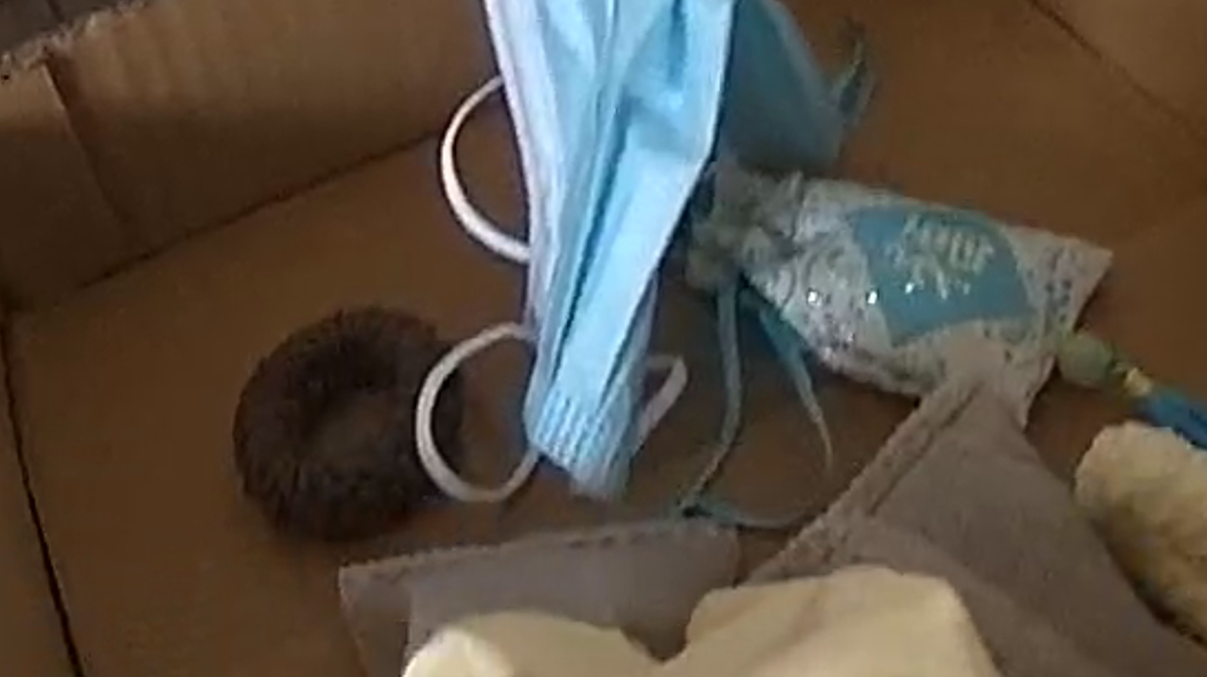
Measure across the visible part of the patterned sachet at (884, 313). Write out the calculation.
Physical size ≈ 3.4 cm
Edges: (868, 383), (912, 200)
Size in the image = √((912 - 868)² + (383 - 200)²) = 188 px
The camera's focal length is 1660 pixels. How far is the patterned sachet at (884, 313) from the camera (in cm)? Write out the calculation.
Distance = focal length × physical size / size in the image = 1660 × 3.4 / 188 = 30.0 cm
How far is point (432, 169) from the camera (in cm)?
35.4
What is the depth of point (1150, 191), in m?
0.330
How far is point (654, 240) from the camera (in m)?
0.255
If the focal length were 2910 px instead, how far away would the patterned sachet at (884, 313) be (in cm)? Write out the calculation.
Distance = focal length × physical size / size in the image = 2910 × 3.4 / 188 = 52.6 cm
